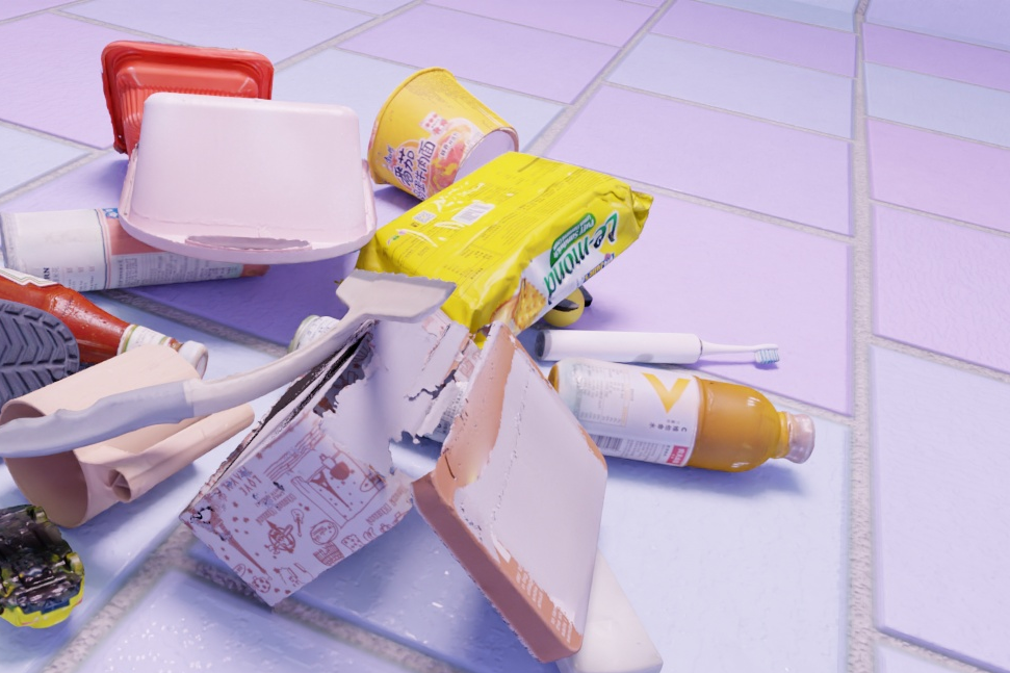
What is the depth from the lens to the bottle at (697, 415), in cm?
69.3
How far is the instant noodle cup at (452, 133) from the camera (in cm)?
101.0
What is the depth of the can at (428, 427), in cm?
69.8
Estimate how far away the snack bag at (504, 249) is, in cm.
81.2
